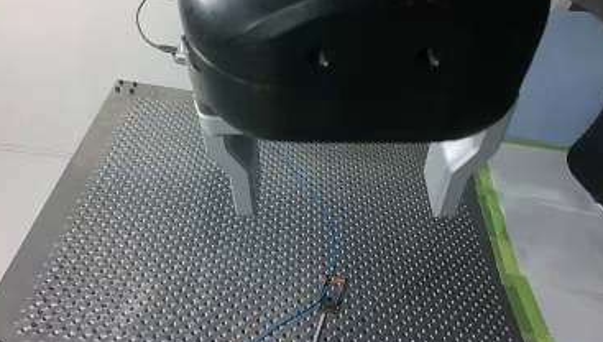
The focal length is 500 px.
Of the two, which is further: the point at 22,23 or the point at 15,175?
the point at 15,175

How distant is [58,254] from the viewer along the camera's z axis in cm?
76.5

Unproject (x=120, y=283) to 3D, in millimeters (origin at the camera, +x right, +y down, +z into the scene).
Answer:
(-268, 167, 743)

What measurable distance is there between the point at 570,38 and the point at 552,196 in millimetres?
596

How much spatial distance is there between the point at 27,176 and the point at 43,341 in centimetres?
132.7

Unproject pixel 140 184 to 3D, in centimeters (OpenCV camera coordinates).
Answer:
(-29.1, 2.5, 90.8)

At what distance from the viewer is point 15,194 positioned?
172.7 centimetres

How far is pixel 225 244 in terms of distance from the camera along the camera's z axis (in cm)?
83.1

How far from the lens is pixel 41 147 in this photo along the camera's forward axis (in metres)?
1.867

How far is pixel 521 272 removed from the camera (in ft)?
2.903

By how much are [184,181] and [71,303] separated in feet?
0.989

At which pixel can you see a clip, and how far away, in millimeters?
[332,288], 619 millimeters

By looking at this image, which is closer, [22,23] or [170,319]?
[170,319]

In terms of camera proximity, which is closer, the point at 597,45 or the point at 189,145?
the point at 189,145

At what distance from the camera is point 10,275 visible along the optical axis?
2.377ft

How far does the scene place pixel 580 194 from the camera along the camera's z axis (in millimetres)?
1104

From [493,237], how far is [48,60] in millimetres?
1453

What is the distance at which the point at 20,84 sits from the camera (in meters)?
1.701
